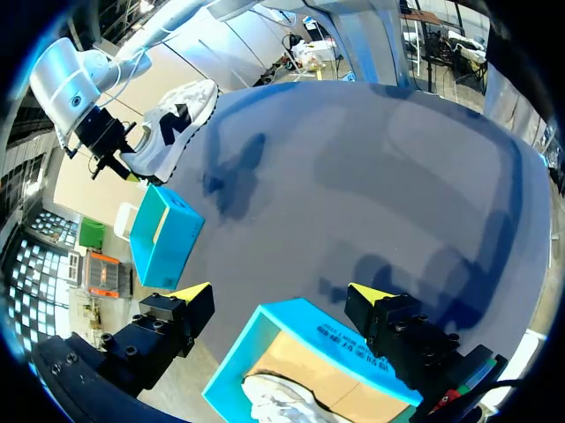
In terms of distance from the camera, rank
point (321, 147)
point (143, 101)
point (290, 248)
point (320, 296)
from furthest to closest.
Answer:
point (143, 101) → point (321, 147) → point (290, 248) → point (320, 296)

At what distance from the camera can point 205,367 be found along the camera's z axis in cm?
41.2

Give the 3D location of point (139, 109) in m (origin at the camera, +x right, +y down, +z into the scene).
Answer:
(-1.621, -1.222, 1.418)

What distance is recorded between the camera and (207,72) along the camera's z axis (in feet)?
5.375

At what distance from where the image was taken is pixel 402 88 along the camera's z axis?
0.369 meters

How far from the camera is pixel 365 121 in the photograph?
16.01 inches

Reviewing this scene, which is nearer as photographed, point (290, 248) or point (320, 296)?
point (320, 296)

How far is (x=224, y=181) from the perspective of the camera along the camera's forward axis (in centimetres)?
60.5

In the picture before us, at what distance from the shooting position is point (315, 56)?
1.670 m

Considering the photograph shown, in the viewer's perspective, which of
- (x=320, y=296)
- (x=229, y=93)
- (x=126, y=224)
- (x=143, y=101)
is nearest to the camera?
(x=320, y=296)

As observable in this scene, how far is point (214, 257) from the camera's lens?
0.519m

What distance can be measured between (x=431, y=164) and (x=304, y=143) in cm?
33.3

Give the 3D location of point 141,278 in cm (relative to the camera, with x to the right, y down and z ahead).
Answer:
(-48.8, 21.9, 49.3)

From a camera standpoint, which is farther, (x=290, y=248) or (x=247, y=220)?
(x=247, y=220)

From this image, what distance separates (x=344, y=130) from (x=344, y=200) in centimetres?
19.7

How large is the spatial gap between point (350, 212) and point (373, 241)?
0.077m

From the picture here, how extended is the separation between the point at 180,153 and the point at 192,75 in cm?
213.2

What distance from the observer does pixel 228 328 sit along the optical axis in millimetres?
420

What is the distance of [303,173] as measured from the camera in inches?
17.85

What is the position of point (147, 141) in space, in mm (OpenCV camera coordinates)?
(-286, -160, 302)

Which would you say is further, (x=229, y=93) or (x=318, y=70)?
(x=318, y=70)

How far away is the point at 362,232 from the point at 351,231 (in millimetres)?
22

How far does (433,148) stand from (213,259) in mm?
657
